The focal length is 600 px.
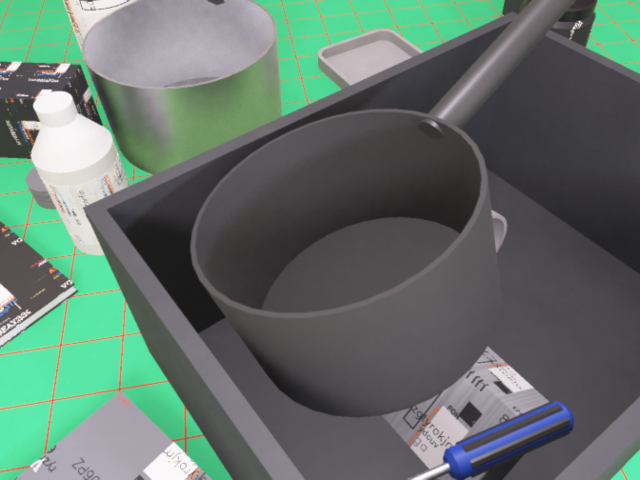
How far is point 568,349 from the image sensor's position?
488 mm

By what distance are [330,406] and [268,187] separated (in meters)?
0.153

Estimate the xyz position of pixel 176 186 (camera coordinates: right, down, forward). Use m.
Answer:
(-0.095, -0.036, 0.400)

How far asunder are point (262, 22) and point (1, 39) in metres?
0.430

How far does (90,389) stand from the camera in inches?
19.04

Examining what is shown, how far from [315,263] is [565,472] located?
8.88 inches

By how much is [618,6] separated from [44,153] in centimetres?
82.0

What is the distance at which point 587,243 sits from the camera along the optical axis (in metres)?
0.564

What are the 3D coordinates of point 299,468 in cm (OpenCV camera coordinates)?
(-1.5, 16.4, 43.1)

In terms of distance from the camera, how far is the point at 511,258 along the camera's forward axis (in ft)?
1.820

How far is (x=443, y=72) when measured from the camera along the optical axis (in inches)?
19.85

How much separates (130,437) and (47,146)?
245 mm

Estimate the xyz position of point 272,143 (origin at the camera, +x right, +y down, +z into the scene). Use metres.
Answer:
(-0.031, -0.064, 0.395)

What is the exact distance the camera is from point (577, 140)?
524 millimetres

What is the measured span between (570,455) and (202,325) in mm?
304

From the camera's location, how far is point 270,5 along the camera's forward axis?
0.910 metres

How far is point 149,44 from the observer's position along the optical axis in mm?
719

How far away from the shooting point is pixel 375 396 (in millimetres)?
321
